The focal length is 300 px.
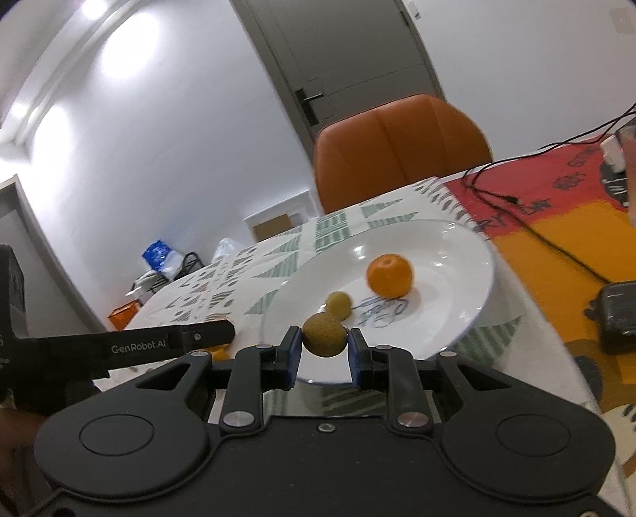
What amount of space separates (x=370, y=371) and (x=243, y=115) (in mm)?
1792

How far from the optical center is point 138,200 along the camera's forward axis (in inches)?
70.82

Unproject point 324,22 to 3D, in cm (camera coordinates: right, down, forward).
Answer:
(-1.5, -135.9, 127.4)

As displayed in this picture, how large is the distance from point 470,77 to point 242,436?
148.0 centimetres

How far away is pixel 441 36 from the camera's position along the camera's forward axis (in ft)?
3.457

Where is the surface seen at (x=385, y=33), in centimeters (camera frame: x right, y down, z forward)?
(33.1, -130.3, 128.8)

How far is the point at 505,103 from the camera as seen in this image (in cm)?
87.8

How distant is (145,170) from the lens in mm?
1697

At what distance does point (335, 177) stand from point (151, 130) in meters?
1.595

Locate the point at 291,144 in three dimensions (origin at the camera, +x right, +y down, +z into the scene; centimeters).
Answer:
(-21.3, -69.0, 163.5)

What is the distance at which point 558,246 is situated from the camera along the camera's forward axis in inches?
8.77

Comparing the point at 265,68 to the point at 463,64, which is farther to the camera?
the point at 265,68

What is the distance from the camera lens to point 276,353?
10.0 cm

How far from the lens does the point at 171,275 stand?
71.74 inches

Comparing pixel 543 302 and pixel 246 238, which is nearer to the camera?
pixel 543 302

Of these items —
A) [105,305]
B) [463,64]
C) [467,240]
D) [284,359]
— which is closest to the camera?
[284,359]

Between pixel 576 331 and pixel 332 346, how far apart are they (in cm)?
18.1

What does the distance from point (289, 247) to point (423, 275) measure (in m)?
0.272

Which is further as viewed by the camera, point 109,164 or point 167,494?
point 109,164

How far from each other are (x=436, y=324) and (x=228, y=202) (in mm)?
1803

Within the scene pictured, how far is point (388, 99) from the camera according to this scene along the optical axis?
4.868ft

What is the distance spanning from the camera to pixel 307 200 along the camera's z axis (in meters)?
1.774

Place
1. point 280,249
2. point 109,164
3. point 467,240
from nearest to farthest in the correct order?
point 467,240 < point 280,249 < point 109,164
